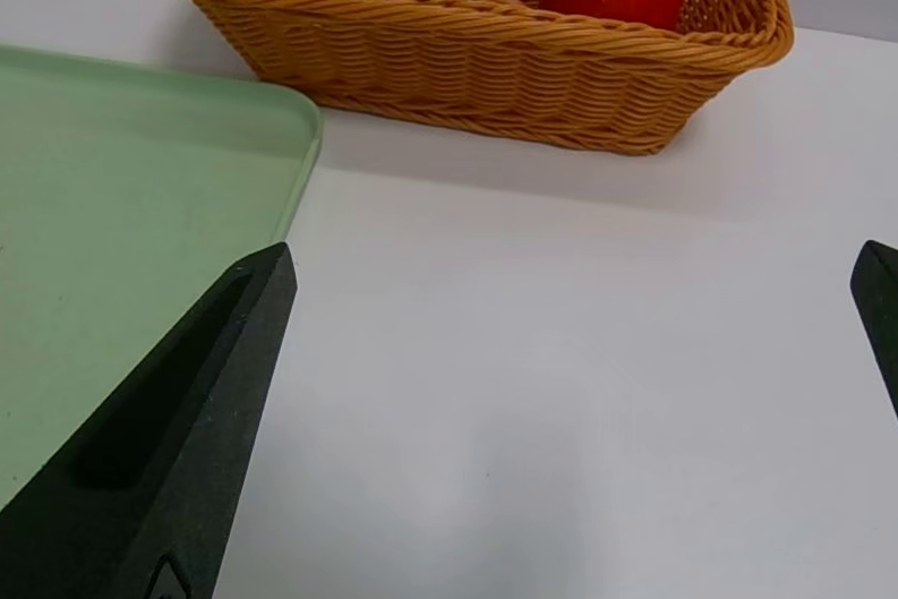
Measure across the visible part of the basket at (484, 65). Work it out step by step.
Real size ≈ 26.7 cm
Opposite edges: (210, 19), (789, 19)
Size in the image = 789 - 210 = 579 px
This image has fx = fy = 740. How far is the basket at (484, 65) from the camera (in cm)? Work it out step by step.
Distance = focal length · real size / size in the image = 740 · 26.7 / 579 = 34.1 cm
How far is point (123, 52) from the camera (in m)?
0.408
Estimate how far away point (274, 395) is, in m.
0.280
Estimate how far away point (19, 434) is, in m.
0.256
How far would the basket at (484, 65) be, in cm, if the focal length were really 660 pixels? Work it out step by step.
Distance = focal length · real size / size in the image = 660 · 26.7 / 579 = 30.4 cm
